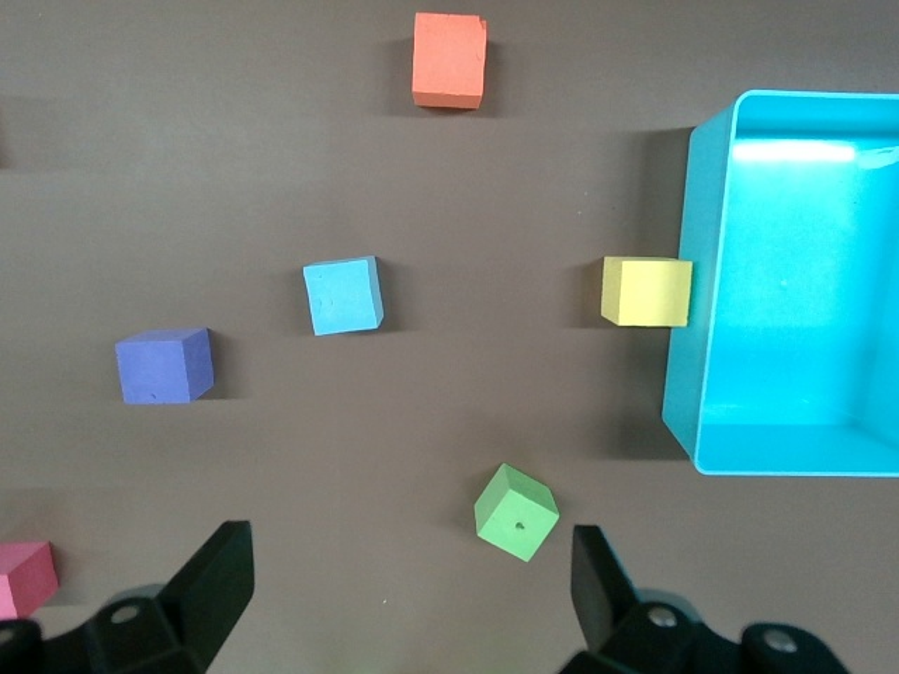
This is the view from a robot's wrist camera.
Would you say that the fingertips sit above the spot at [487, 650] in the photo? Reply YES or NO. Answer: YES
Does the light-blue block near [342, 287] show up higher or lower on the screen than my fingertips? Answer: higher
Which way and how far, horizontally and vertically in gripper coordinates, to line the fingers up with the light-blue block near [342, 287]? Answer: 8.5 centimetres left / 6.8 centimetres up
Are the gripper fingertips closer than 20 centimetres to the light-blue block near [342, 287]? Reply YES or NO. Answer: NO
